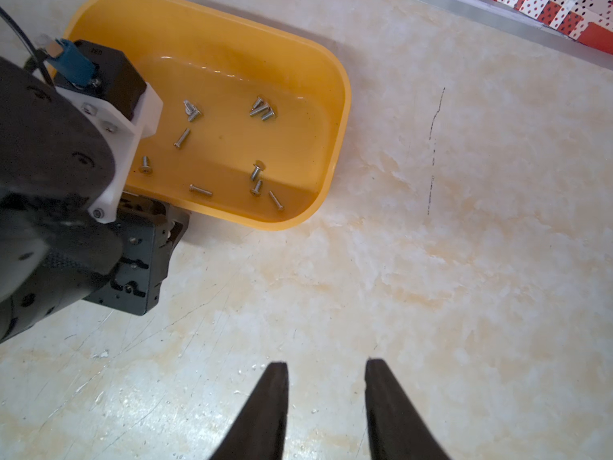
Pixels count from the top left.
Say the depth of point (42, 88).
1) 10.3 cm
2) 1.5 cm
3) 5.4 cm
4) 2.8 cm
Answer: 1)
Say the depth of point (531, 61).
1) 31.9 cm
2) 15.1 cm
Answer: 1)
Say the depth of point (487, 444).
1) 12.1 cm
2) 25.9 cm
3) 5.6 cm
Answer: 2)
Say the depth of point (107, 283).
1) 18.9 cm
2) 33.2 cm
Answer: 1)
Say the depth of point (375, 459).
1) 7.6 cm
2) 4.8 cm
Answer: 1)
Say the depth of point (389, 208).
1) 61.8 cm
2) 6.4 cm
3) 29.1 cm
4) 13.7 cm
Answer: 3)
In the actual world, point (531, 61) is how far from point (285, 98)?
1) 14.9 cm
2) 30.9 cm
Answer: 2)
